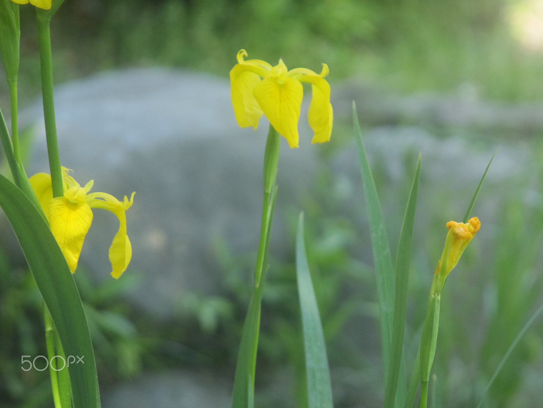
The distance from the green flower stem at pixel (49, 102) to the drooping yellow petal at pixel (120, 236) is 12.2 centimeters.
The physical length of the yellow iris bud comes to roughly 5.5 centimeters.
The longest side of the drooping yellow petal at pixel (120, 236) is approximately 6.5 centimeters.
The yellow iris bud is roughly 1.7 centimeters across.
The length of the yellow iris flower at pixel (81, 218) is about 10.3 centimeters.
